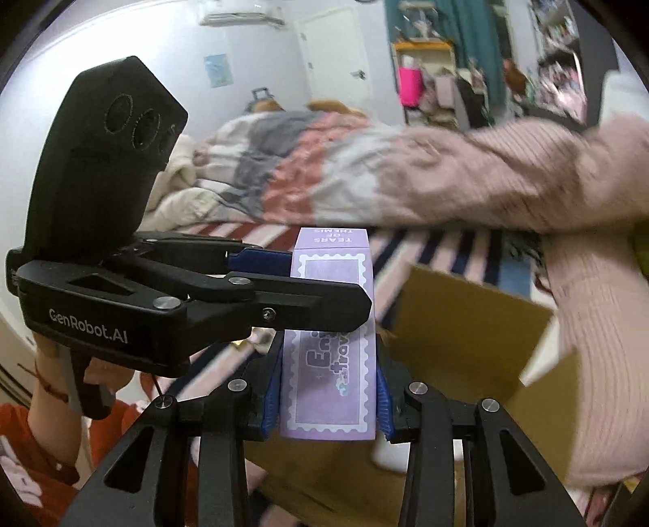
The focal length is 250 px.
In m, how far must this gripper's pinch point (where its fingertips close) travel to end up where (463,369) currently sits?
0.14

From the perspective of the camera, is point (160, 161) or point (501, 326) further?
point (501, 326)

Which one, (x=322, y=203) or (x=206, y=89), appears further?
(x=206, y=89)

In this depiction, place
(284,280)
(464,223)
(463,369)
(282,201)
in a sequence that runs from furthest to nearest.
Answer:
(282,201) → (464,223) → (463,369) → (284,280)

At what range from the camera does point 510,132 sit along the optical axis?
318mm

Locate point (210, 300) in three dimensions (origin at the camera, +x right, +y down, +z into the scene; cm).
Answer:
(-3.1, 0.7, 6.3)

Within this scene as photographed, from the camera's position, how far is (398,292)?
0.39 m

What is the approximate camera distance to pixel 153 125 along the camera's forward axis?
2.75 inches

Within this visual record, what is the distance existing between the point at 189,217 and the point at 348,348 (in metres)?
0.78

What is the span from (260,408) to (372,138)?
2.061ft

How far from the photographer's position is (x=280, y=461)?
224 millimetres

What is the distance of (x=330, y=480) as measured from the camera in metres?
0.20

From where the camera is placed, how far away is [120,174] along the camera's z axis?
2.52 inches

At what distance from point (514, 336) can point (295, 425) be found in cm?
16.9

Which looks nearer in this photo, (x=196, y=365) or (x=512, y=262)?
(x=196, y=365)

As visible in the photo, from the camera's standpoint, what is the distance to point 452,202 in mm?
385

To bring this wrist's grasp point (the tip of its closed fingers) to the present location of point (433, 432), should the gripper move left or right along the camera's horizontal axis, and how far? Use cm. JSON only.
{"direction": "right", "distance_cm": 2.8}

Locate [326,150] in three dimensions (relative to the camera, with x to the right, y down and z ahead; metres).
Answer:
(0.008, -0.307, 0.556)

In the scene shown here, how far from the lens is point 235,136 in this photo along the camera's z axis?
706 mm

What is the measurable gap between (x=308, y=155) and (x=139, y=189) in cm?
54.1

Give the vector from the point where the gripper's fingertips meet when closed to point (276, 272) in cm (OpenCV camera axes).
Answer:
(-2.6, -3.9, 0.1)

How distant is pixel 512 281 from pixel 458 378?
270mm

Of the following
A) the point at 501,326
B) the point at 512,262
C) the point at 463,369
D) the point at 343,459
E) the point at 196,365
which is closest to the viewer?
the point at 501,326

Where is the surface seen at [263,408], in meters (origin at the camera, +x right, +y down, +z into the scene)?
(-0.018, 0.041, 0.067)

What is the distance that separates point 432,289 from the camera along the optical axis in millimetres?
179

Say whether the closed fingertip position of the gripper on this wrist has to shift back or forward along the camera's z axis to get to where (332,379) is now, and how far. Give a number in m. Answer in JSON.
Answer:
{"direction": "back", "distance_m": 0.042}

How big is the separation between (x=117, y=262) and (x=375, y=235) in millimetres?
495
